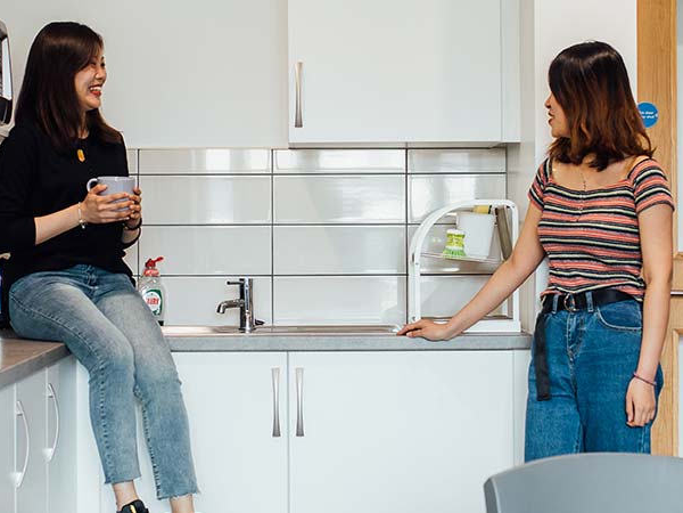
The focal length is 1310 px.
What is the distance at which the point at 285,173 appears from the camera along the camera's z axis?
351 cm

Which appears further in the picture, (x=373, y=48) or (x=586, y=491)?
(x=373, y=48)

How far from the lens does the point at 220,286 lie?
3506 millimetres

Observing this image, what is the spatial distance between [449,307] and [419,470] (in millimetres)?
582

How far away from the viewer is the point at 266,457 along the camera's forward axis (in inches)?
121

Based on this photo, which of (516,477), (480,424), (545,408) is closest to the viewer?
(516,477)

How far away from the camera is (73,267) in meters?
2.82

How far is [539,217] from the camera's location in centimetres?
271

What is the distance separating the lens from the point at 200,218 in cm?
350

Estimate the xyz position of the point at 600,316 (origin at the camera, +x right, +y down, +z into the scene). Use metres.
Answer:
(0.49, 0.11, 2.49)

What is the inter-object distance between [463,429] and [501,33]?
0.98 m

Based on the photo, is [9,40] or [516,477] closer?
[516,477]

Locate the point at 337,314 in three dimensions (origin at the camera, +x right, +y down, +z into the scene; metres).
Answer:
(-0.01, 0.15, 3.52)

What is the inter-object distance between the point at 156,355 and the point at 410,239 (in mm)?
1034

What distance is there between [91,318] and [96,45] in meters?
0.59

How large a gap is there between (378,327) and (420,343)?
288mm

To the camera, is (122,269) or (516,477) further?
(122,269)

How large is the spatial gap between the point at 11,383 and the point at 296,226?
1.32 meters

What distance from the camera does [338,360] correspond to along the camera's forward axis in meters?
3.05

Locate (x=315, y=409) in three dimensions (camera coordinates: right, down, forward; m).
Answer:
(-0.06, 0.36, 3.06)

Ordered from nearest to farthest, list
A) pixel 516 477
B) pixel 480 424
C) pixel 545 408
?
1. pixel 516 477
2. pixel 545 408
3. pixel 480 424

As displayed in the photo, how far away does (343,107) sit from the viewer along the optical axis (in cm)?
325

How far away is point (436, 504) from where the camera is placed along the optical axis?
3.08 meters
